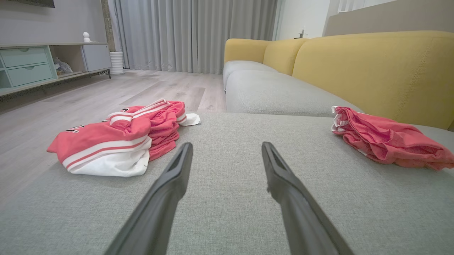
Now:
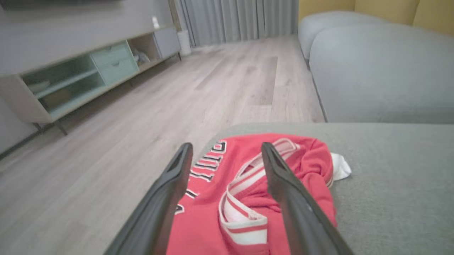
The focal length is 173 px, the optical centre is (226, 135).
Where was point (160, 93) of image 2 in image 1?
[80, 104]
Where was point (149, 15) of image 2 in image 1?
[81, 30]
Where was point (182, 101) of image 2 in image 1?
[105, 113]
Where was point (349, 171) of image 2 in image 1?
[199, 121]
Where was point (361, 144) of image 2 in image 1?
[215, 115]
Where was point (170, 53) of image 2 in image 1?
[98, 68]
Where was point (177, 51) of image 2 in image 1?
[107, 68]
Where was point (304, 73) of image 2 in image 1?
[222, 102]
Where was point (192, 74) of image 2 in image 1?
[121, 91]
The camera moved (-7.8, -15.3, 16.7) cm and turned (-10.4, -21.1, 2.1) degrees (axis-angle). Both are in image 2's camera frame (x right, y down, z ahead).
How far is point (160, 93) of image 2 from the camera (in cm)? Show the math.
In image 1: (80, 104)
Lens distortion: too large to triangulate
Estimated depth ≈ 173.0 cm
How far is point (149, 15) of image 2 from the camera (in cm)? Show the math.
In image 1: (81, 30)
Lens distortion: too large to triangulate
Estimated depth ≈ 253.4 cm
